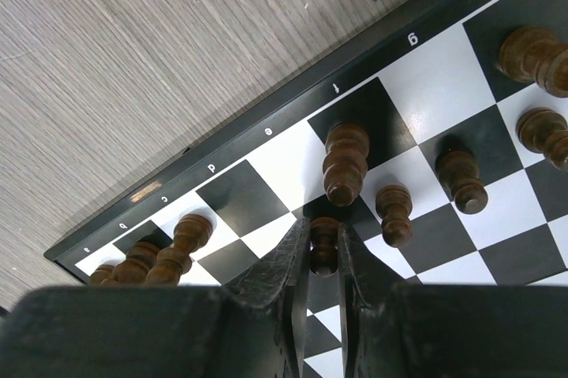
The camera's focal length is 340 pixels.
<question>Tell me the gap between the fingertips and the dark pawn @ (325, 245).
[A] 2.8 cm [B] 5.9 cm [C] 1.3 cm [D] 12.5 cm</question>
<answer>C</answer>
